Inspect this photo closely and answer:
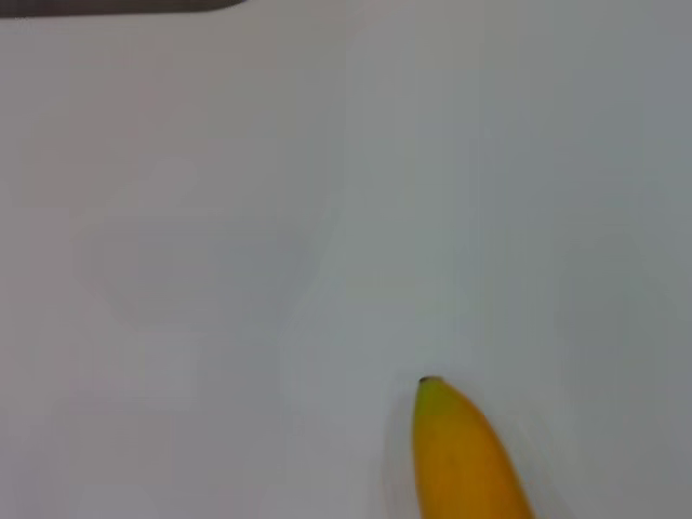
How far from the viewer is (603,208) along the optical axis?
1.062 feet

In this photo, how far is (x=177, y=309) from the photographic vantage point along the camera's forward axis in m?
0.31

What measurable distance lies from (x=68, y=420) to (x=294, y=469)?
9.9 centimetres

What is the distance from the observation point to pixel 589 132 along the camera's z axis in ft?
1.17

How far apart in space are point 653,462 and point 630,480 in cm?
1.2

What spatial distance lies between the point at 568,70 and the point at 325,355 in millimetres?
229

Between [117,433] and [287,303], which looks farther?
[287,303]

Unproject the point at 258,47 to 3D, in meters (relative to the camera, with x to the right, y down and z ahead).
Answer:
(-0.060, -0.137, 0.422)

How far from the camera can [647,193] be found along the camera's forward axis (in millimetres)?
327

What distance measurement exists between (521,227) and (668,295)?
0.233 feet

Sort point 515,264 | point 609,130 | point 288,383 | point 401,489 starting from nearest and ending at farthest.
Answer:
point 401,489
point 288,383
point 515,264
point 609,130

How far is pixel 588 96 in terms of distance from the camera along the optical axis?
37.2 cm

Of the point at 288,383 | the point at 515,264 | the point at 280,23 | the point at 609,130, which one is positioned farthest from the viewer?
the point at 280,23

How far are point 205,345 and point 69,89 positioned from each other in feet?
0.71

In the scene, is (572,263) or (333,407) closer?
(333,407)

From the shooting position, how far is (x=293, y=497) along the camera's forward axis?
0.25m

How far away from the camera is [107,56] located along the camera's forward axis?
16.81 inches

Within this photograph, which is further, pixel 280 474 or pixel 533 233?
pixel 533 233

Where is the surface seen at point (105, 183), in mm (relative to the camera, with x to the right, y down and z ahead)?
(-135, -43, 360)

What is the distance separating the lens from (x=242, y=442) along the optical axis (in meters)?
0.26

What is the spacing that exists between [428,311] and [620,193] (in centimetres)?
11.9

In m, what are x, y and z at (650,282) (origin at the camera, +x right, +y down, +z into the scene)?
(0.133, 0.010, 0.295)

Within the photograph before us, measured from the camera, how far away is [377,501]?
24.6cm
